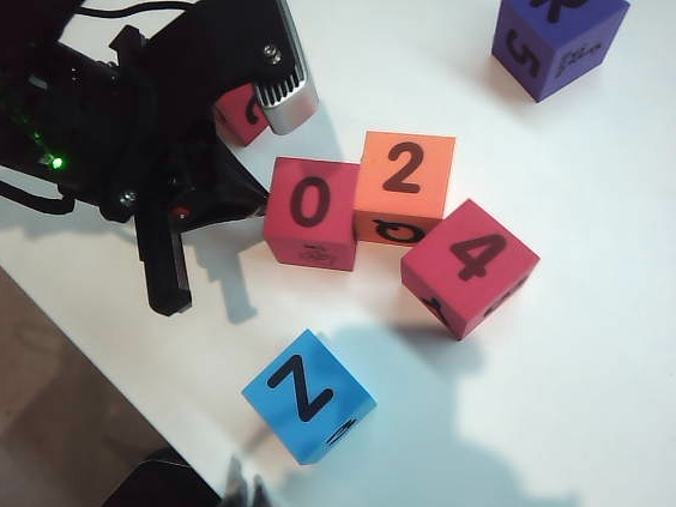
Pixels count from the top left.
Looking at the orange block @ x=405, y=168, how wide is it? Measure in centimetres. 4.9 centimetres.
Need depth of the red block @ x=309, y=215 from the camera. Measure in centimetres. 31.1 centimetres.
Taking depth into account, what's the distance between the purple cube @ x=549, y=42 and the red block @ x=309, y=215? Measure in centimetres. 16.9 centimetres.
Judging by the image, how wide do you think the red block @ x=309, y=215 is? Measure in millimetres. 49 millimetres.
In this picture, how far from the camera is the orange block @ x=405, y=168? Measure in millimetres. 306 millimetres.
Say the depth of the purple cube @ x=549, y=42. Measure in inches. 12.3 inches.
